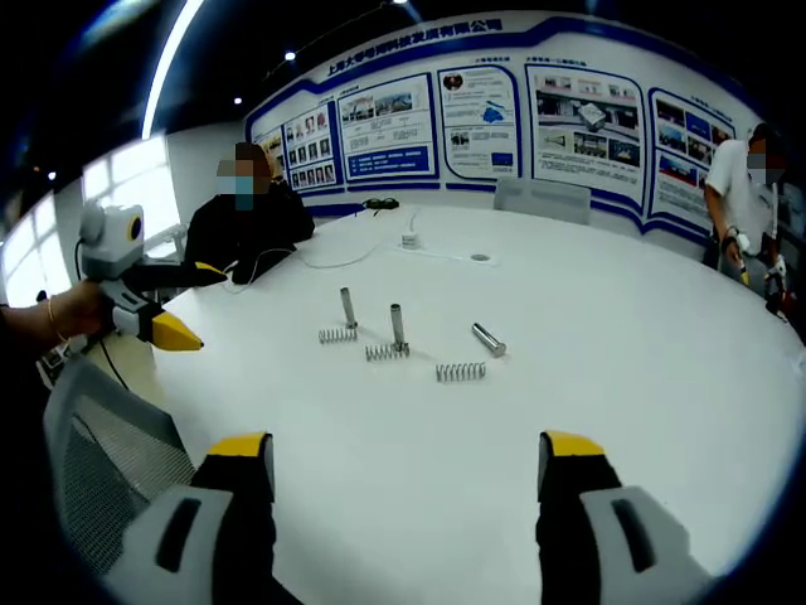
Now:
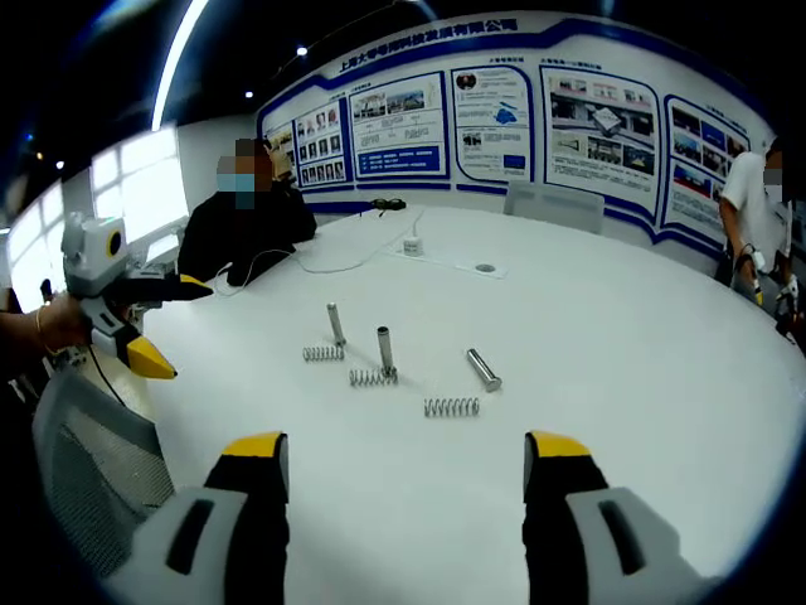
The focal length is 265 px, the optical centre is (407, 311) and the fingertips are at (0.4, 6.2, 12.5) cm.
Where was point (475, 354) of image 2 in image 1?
[479, 327]
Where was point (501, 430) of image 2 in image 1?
[508, 399]
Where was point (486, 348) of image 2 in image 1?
[488, 322]
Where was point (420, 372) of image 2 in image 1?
[429, 346]
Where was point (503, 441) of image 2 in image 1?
[509, 410]
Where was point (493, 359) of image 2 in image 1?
[495, 330]
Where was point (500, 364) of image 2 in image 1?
[502, 336]
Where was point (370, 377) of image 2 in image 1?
[384, 351]
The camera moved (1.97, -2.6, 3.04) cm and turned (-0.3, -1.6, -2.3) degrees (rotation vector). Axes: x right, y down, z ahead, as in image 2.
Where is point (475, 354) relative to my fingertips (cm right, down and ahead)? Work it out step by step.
Same point in image 1: (479, 327)
Lens distortion: small
With the camera's turn undone = (479, 327) rotated by (0.3, 1.6, 2.3) degrees = (486, 329)
Shift in y = 329 - 354 = -25 px
Pixels from centre = 329 - 311 = 18 px
Depth = (focal length · move down - pixels from centre · move ahead) / shift = (265 · (-2.6) - 18 · 3.04) / (-25) = (-689 - 54.72) / (-25) = -743.72 / (-25) = 29.7 cm
Right of the camera ≈ 7.8 cm
Down from the camera ≈ 4.9 cm
From the fingertips = (right, down, depth) - fingertips = (7.8, 4.9, 29.7) - (0.4, 6.2, 12.5) = (7.4, -1.3, 17.2) cm
Is that point where the fingertips would close? no
